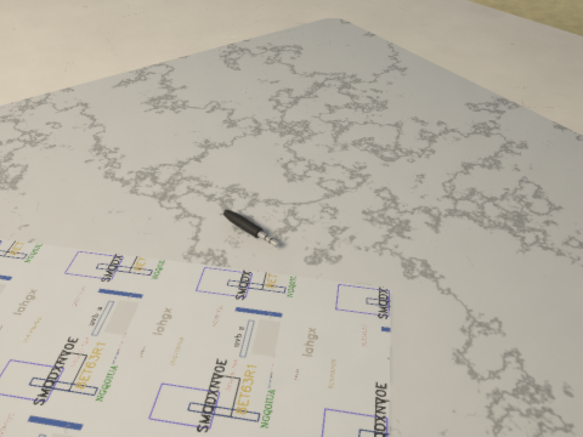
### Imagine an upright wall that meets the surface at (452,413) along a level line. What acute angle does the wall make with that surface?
90 deg.

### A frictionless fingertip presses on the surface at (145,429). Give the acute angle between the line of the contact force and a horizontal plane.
90 deg.

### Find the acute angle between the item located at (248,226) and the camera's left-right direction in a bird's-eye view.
41 deg.

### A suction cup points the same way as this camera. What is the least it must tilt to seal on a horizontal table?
49 deg.

